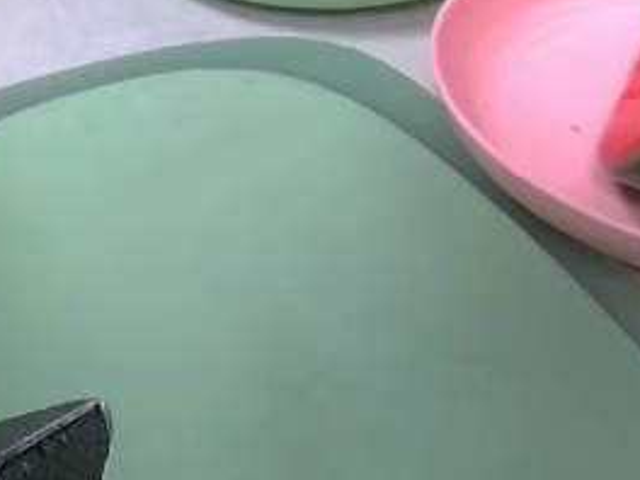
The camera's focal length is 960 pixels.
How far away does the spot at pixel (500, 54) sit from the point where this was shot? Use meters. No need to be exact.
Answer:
0.34 meters
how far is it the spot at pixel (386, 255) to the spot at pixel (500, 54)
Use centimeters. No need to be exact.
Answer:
11 centimeters
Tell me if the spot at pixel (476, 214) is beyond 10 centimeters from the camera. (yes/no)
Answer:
yes
